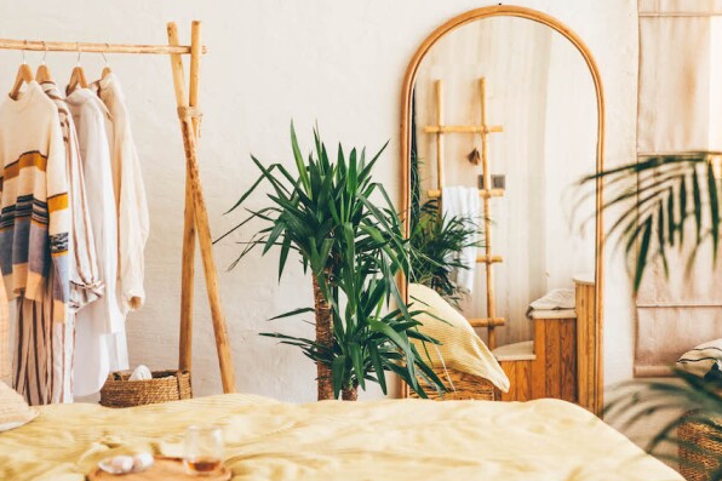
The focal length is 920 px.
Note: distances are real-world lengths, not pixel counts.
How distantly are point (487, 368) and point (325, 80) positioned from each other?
56.0 inches

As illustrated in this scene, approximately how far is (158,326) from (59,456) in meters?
1.78

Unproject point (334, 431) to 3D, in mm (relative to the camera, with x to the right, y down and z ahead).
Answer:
(-69, 507, 2435)

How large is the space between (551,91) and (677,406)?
3.12 metres

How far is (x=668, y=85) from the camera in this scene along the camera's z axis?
4.07 m

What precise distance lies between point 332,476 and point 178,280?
7.02 ft

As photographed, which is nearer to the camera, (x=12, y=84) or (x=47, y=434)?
(x=47, y=434)

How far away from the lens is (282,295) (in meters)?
4.03

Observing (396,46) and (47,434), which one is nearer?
(47,434)

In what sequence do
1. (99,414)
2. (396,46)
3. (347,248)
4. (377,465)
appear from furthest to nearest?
1. (396,46)
2. (347,248)
3. (99,414)
4. (377,465)

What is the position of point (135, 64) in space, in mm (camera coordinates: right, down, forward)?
(-958, -744, 3965)

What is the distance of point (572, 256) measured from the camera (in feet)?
13.4

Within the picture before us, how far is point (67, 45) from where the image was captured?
129 inches

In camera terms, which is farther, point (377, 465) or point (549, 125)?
point (549, 125)

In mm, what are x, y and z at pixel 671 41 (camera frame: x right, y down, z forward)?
(1365, -872, 4058)

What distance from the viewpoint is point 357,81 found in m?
4.04

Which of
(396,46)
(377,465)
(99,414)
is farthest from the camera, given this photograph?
(396,46)

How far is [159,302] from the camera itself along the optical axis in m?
4.00

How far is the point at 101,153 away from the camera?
3.31 m

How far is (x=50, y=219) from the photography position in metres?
3.17

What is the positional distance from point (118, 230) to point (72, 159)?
0.31 meters

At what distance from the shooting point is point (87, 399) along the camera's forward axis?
13.2 ft

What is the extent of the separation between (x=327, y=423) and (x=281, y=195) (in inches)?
46.2
